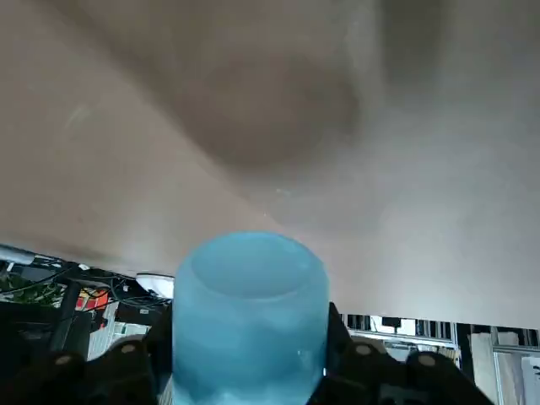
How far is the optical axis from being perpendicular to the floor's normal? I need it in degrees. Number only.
21

